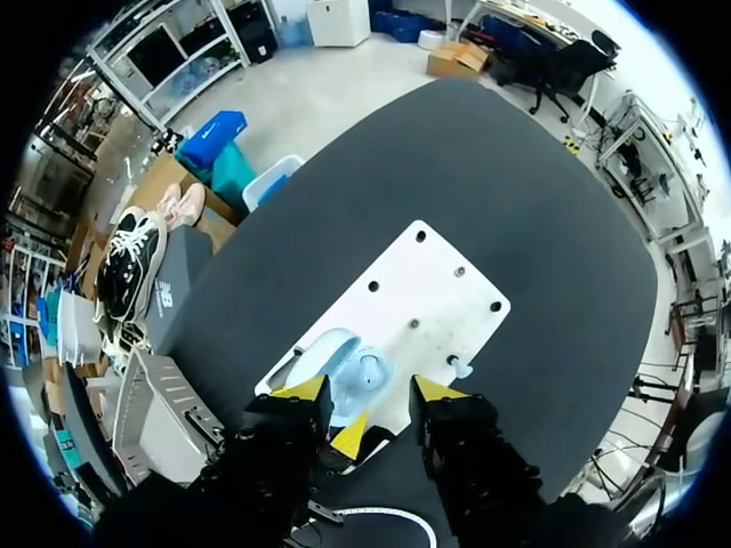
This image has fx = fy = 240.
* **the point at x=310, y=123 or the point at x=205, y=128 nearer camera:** The point at x=205, y=128.
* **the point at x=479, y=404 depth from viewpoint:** 73 mm.
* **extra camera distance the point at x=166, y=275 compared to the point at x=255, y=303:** 155 mm.
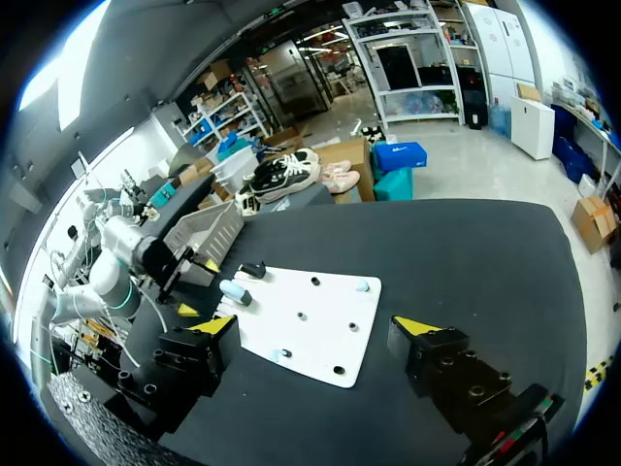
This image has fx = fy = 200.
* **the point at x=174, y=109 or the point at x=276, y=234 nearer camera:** The point at x=276, y=234.
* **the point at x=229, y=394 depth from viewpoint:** 244 mm.
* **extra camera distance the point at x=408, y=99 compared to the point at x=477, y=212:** 1858 mm.
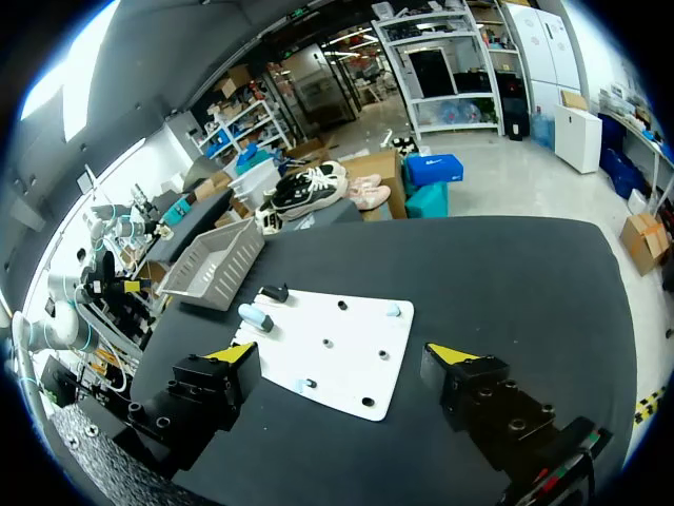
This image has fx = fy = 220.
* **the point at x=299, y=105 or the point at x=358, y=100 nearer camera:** The point at x=299, y=105.
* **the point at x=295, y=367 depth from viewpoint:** 283 mm.
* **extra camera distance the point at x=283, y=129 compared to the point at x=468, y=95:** 1315 mm.
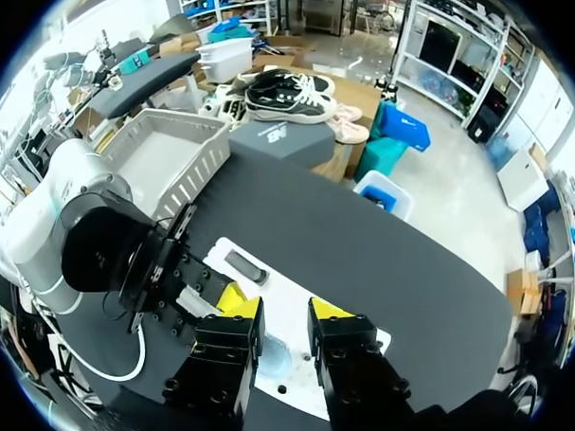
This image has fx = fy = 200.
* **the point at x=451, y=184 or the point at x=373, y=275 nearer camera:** The point at x=373, y=275.
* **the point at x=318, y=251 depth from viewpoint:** 290 mm.
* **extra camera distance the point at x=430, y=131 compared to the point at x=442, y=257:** 1321 mm.
